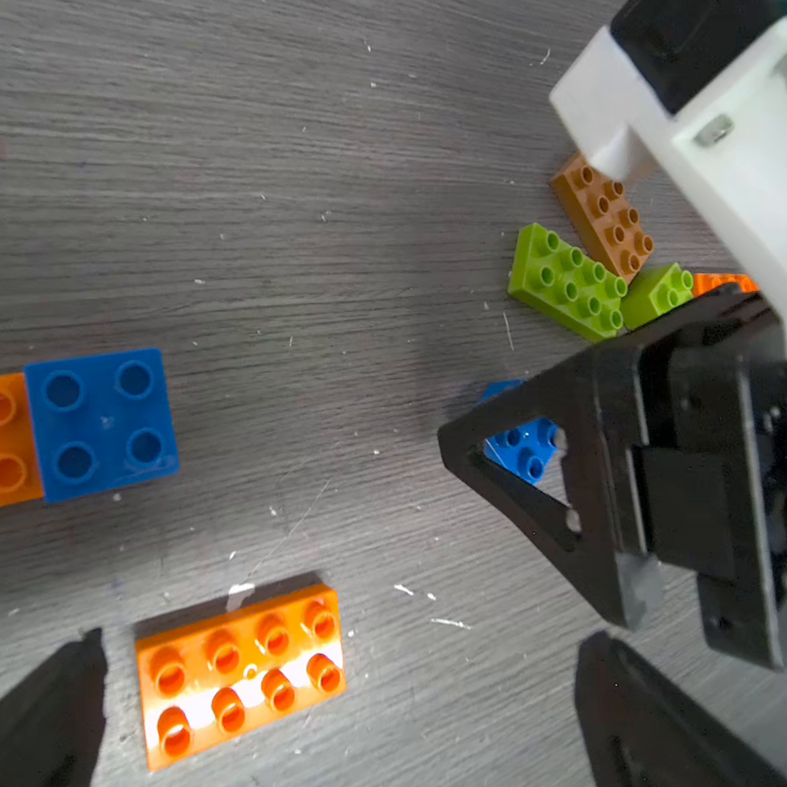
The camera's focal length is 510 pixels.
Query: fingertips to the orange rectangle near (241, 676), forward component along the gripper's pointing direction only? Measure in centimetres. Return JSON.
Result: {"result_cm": 4.0}
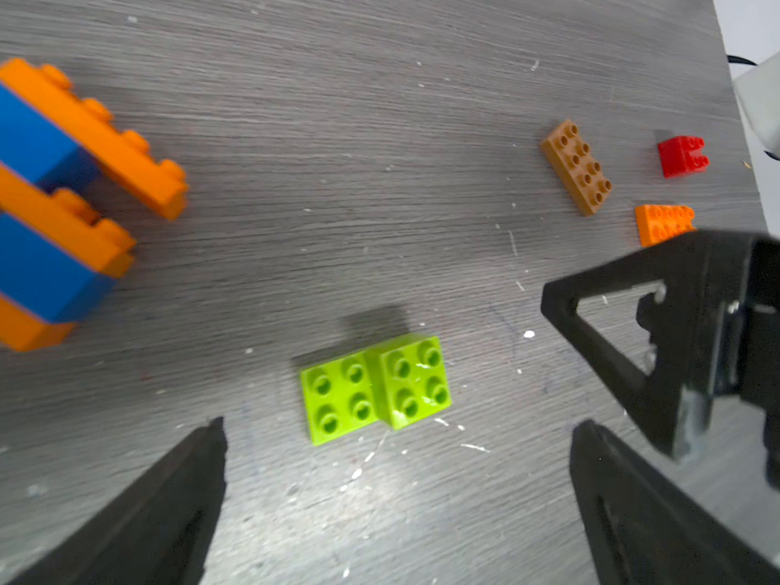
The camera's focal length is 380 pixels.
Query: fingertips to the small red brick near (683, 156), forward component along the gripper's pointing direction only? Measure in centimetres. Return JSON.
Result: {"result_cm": 26.6}
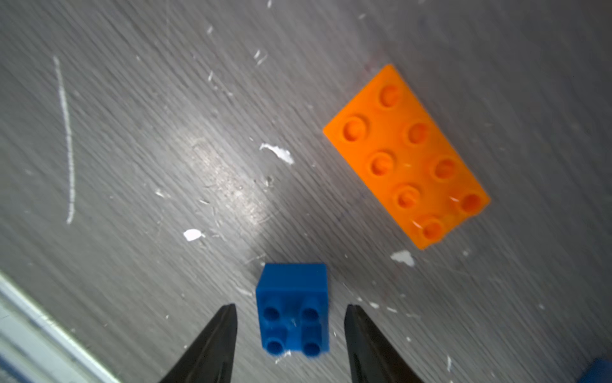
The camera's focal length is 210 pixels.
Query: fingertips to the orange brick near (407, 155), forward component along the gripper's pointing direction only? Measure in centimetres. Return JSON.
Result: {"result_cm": 1.3}
